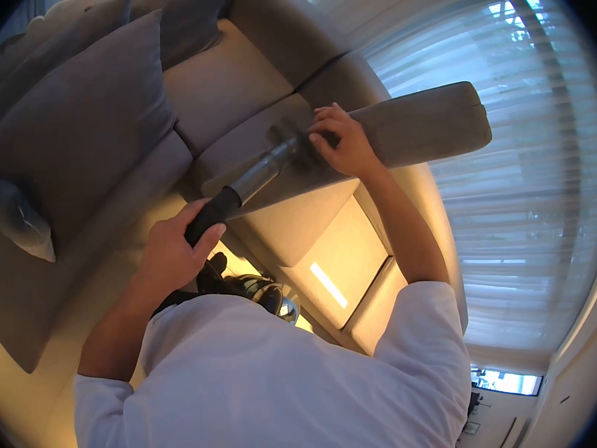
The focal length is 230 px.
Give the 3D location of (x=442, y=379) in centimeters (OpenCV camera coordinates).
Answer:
(16.9, 17.6, 17.9)

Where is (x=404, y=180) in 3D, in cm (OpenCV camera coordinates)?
(60.8, -25.0, 119.6)

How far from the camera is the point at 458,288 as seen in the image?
1.71m

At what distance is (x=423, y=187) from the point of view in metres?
1.25

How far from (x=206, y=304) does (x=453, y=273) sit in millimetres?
1920

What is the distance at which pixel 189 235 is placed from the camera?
268 mm

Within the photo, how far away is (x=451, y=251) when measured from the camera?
1.52 metres

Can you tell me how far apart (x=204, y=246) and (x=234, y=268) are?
1196 millimetres

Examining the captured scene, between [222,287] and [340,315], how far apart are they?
0.85m

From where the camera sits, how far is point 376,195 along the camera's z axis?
38.1cm

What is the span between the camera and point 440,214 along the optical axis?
137.8 cm

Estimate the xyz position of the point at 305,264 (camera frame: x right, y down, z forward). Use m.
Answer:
(0.043, 0.236, 1.313)

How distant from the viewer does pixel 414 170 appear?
1.21m

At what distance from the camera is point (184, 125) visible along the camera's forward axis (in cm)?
85.2

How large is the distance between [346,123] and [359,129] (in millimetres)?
24

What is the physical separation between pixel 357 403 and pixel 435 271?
0.26 metres

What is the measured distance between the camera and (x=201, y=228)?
10.73 inches

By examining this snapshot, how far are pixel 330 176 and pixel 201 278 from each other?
3.229 ft
